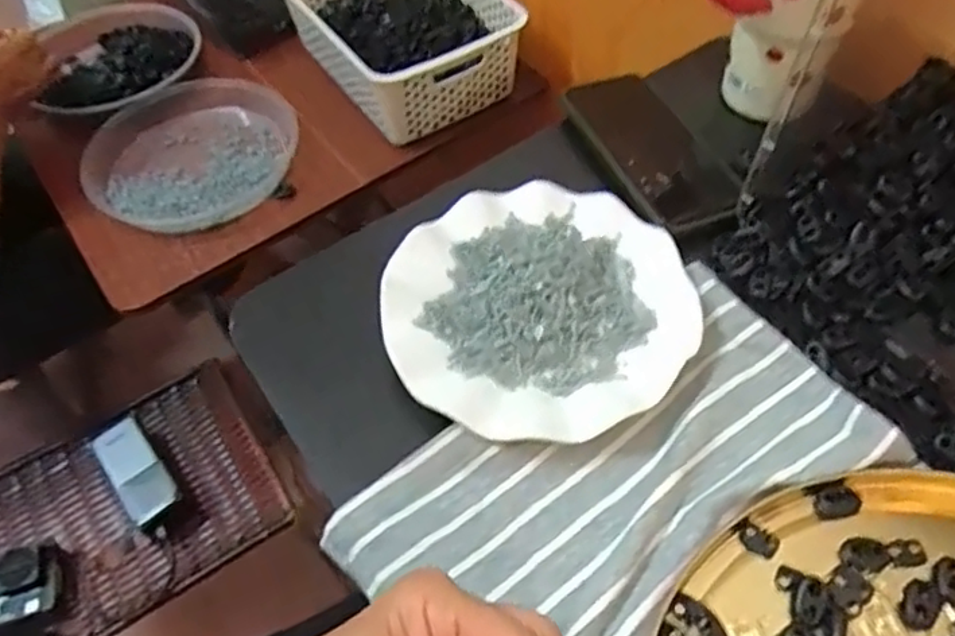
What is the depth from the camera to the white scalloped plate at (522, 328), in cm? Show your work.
Opposite edges: (380, 316), (704, 316)
Physical size across the line of sight ~ 19.9 cm
Size in pixels = 704 - 380 = 324 px
Focal length ~ 750 px
Depth = focal length * physical size / size in pixels = 750 * 19.9 / 324 = 46.1 cm
